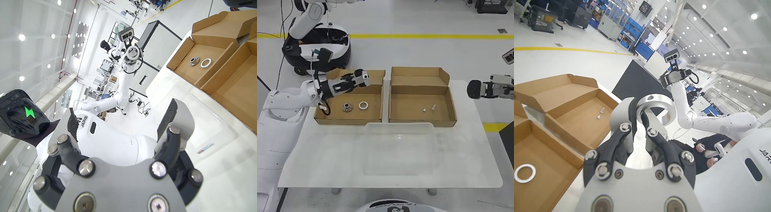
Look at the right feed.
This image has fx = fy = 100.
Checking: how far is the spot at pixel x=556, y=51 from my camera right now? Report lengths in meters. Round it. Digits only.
1.8
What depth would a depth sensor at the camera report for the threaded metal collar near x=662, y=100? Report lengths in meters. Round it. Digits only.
0.1
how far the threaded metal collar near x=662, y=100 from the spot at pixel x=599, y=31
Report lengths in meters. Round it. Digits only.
6.8
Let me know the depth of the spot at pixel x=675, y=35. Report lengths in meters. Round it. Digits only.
6.7
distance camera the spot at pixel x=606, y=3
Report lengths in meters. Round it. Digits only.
4.3
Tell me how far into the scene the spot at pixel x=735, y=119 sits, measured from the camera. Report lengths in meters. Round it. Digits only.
0.4
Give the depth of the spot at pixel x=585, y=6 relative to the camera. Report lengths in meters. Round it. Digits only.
3.3
